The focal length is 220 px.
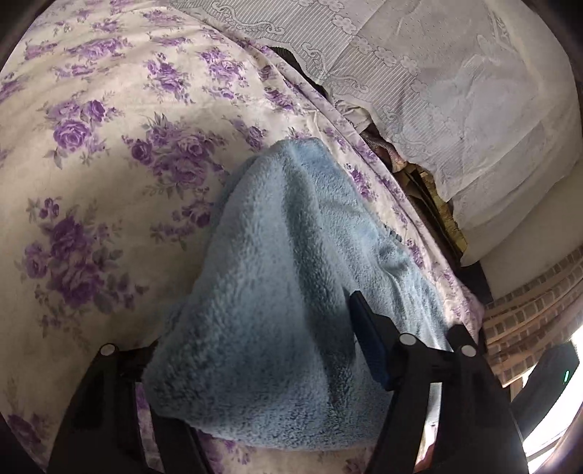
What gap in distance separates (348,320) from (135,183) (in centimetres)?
13.1

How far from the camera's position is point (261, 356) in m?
0.069

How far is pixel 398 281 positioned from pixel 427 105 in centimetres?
44.1

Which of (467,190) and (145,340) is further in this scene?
(467,190)

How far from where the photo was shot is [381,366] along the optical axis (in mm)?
69

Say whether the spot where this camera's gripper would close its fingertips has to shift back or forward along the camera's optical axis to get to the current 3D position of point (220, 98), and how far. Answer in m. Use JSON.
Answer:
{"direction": "forward", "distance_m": 0.053}

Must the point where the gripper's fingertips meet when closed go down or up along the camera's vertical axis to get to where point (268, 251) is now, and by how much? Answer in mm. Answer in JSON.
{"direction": "up", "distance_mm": 30}

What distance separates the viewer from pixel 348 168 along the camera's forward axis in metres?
0.294

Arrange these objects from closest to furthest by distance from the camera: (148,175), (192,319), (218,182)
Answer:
(192,319)
(148,175)
(218,182)

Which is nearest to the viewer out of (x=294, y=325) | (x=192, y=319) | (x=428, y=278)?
(x=192, y=319)

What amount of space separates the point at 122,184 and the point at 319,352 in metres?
0.128

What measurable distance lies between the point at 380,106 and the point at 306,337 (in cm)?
50.4

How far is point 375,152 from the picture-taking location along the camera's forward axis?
509mm

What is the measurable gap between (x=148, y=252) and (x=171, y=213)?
1.05 inches

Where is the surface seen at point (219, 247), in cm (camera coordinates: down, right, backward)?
(0.3, -2.6, -8.2)

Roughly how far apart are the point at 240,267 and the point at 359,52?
50.8 cm

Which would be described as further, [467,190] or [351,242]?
[467,190]

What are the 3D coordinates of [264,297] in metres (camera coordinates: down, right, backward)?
(0.021, -0.009, -0.079)

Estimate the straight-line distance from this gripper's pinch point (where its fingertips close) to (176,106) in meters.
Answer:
0.166

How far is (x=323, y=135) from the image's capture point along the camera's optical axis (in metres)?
0.284

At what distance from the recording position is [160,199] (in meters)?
0.107

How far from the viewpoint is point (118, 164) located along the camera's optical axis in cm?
9.4

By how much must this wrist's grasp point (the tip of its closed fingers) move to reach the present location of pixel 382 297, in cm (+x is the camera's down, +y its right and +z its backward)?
(0.8, 7.0, -2.2)

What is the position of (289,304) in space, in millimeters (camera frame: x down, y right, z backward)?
(26, 0, -88)

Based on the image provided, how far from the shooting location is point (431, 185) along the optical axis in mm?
511

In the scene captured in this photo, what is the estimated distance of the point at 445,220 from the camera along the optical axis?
58.3cm

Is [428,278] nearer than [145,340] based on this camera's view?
No
